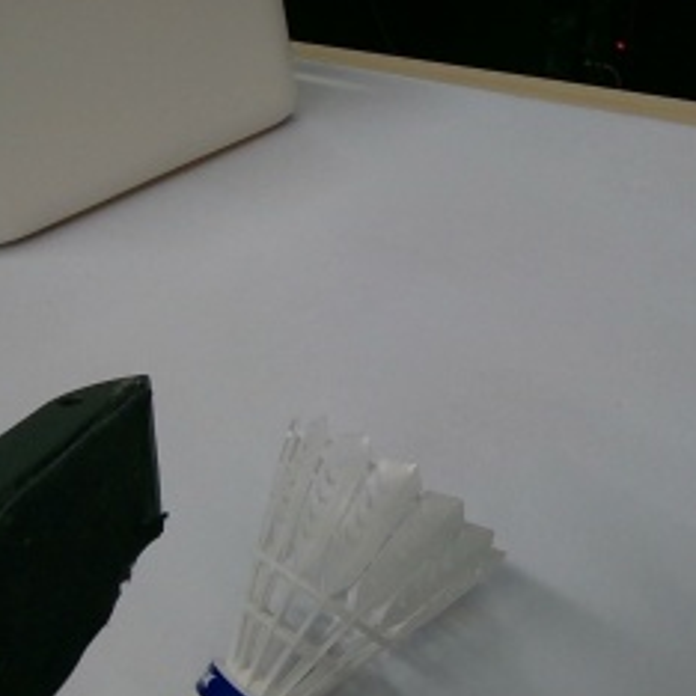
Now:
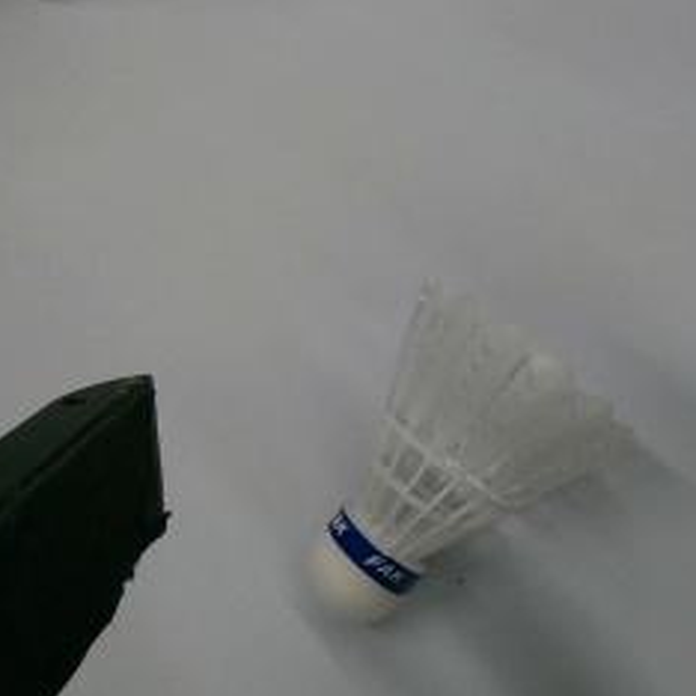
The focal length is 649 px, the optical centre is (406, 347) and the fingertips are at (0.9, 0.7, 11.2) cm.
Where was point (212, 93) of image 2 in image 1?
[125, 314]
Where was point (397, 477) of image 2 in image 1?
[282, 625]
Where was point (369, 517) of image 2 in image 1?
[239, 664]
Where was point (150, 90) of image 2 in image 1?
[66, 316]
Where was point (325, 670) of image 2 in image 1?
out of view
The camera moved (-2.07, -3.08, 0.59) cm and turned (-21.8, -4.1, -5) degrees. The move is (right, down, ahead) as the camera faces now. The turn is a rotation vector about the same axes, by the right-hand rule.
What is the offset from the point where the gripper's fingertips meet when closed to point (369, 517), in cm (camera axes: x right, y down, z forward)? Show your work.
Match in image 1: (239, 664)
Lens distortion: small
With the camera's turn undone = (239, 664) rotated by (21.8, 4.1, 5) degrees = (288, 381)
Parallax in y = 381 - 517 = -136 px
Pixels from centre = 381 - 347 = 34 px
Depth = (focal length * move down - pixels from centre * move ahead) / parallax = (649 * (-3.08) - 34 * 0.59) / (-136) = (-1998.92 - 20.06) / (-136) = -2018.98 / (-136) = 14.8 cm
Right of the camera = (x - centre x) * depth / focal length = (369 - 406) * 14.8 / 649 = -0.8 cm
Down from the camera = (y - centre y) * depth / focal length = (517 - 347) * 14.8 / 649 = 3.9 cm
From the fingertips = (right, down, depth) - fingertips = (-0.8, 3.9, 14.8) - (0.9, 0.7, 11.2) = (-1.7, 3.2, 3.6) cm
Between the fingers? no
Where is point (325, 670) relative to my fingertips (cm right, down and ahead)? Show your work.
Match in image 1: out of view, so can't triangulate
Estimated depth ≈ 16.0 cm
Right of the camera = (x - centre x) * depth / focal length = (325 - 406) * 16.0 / 649 = -2.0 cm
Down from the camera = (y - centre y) * depth / focal length = (670 - 347) * 16.0 / 649 = 8.0 cm
From the fingertips = (right, down, depth) - fingertips = (-2.0, 8.0, 16.0) - (0.9, 0.7, 11.2) = (-2.9, 7.3, 4.8) cm
Between the fingers? no
